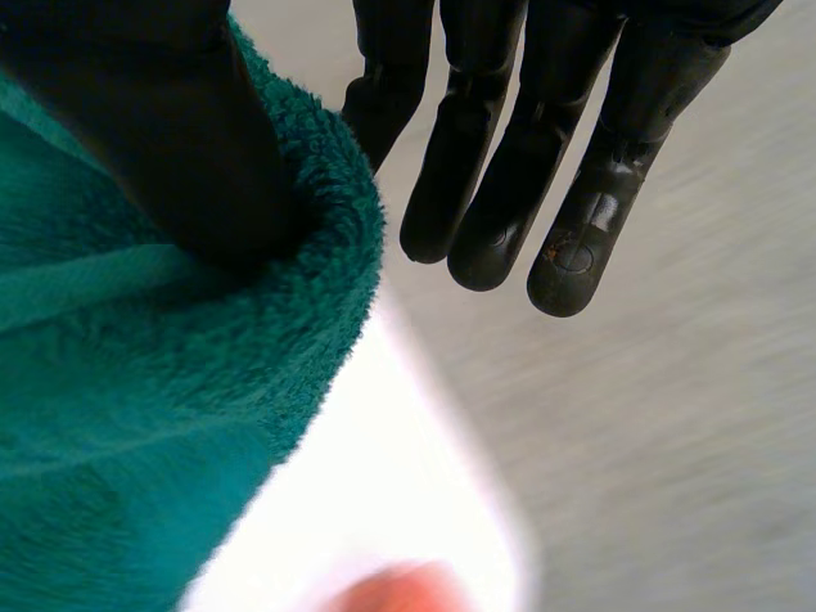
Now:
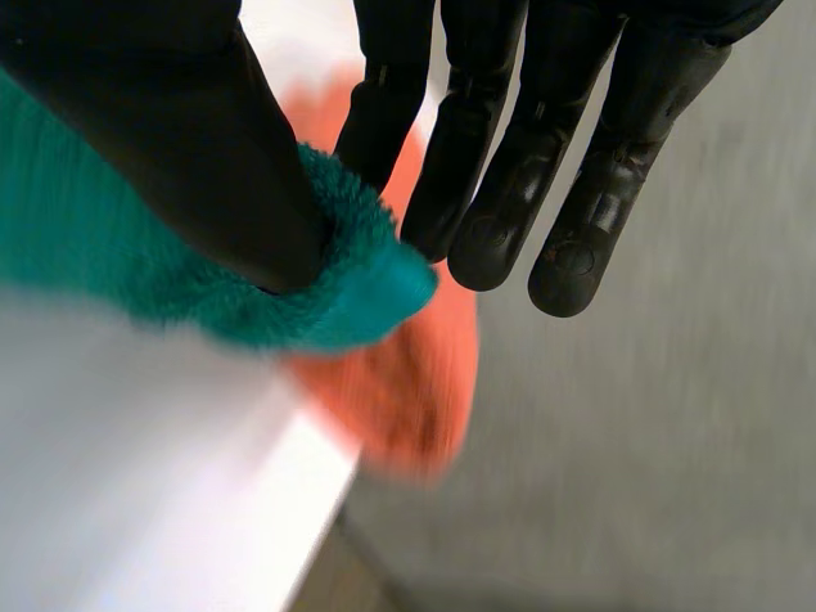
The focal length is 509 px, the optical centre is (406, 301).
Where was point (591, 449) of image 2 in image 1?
out of view
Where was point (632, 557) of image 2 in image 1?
out of view
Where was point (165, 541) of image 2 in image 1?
out of view
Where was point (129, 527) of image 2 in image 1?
out of view
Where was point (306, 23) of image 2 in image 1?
[344, 486]
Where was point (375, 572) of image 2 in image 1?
out of view
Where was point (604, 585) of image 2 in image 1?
out of view
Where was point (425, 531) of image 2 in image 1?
out of view
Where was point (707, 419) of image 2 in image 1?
out of view
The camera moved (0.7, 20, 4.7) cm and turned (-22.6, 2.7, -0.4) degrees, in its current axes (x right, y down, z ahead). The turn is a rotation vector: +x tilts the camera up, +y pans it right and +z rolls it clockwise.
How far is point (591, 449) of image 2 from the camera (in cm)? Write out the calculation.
Match in image 1: out of view, so can't triangulate
Estimated depth ≈ 83.7 cm
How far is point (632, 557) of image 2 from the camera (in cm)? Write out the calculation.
Match in image 1: out of view, so can't triangulate
Estimated depth ≈ 93.6 cm
